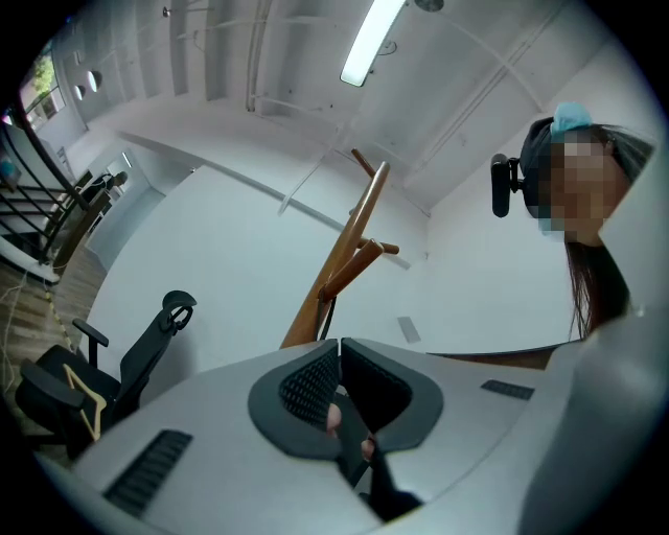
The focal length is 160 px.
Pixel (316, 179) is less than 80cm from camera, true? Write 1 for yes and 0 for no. 0
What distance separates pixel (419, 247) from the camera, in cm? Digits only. 148
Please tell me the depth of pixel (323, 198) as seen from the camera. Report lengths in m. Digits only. 1.31
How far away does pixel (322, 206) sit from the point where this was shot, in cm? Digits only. 127
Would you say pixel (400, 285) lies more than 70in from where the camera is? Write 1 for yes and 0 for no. 0
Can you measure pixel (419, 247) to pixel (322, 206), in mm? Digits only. 1032
